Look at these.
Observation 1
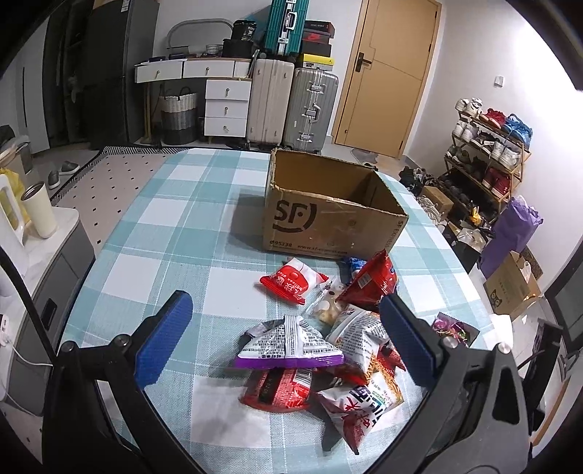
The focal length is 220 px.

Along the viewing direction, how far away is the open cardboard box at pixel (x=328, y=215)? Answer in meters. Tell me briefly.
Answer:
About 0.34 meters from the camera.
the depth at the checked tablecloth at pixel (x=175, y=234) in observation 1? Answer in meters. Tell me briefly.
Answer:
Maybe 0.39 meters.
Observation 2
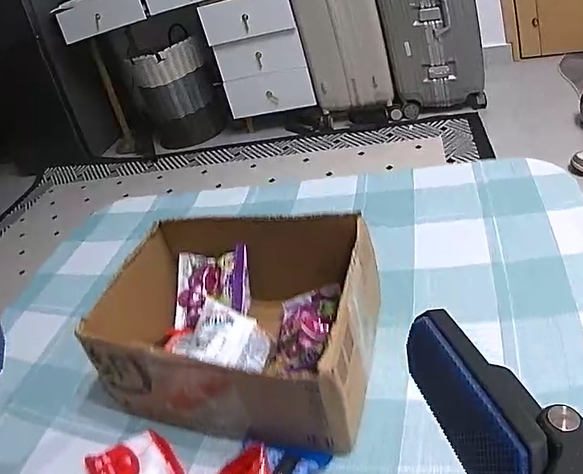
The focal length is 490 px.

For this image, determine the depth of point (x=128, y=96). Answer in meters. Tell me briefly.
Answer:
Roughly 2.35 meters.
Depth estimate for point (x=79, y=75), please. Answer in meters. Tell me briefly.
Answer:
2.20 meters.
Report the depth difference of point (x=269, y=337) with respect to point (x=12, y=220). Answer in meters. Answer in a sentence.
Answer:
Depth difference is -1.63 meters.
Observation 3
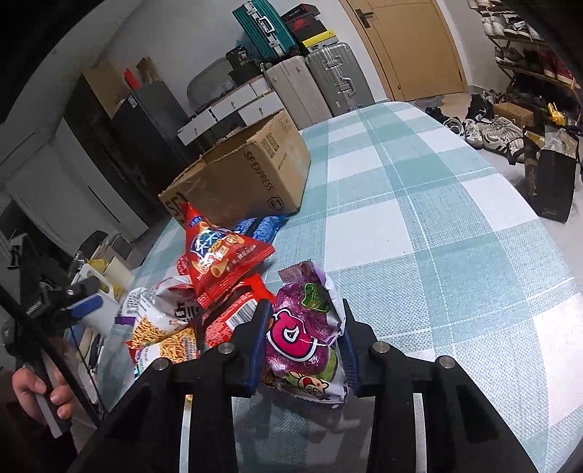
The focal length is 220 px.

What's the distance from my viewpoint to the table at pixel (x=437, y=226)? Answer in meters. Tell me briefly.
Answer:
0.18 meters, roughly.
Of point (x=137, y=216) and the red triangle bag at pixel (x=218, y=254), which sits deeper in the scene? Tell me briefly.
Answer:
Probably point (x=137, y=216).
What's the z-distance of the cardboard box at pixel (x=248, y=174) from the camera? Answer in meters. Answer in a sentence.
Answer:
It's about 0.26 meters away.
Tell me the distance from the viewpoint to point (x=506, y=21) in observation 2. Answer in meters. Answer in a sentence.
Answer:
I'd say 2.11 meters.
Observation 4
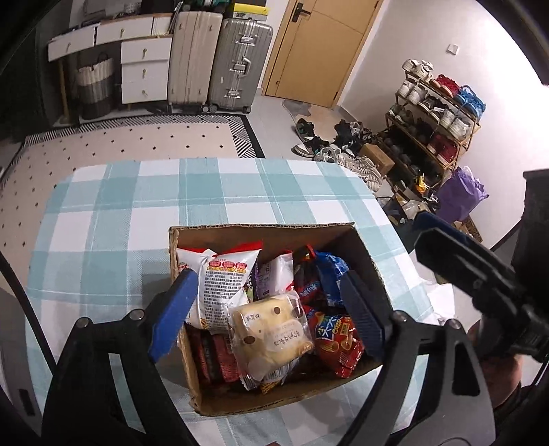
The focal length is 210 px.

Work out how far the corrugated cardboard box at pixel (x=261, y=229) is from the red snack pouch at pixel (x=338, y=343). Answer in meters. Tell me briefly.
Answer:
Just about 0.16 meters.
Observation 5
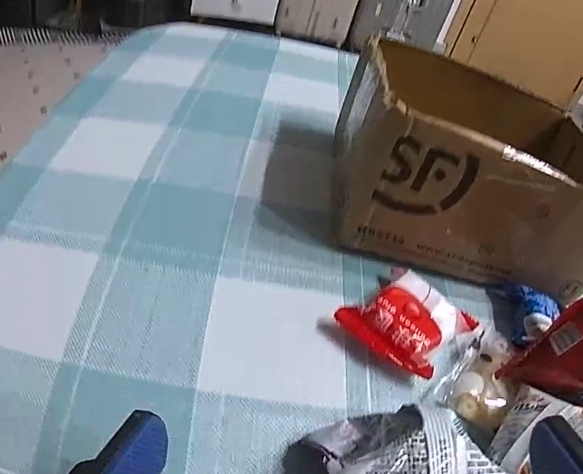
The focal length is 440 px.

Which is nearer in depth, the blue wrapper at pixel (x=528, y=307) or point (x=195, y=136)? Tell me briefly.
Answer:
Should be the blue wrapper at pixel (x=528, y=307).
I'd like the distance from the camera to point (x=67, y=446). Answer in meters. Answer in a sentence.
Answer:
It's roughly 0.20 meters from the lens.
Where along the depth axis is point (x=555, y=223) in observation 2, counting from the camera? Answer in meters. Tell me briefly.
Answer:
Depth: 0.51 meters.
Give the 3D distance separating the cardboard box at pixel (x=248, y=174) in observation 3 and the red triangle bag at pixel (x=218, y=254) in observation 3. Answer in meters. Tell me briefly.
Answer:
About 0.11 meters, straight-line.
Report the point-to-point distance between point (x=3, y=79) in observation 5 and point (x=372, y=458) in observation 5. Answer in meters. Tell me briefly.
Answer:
Looks like 2.02 meters.
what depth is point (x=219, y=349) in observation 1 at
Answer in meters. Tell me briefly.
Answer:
0.25 meters.
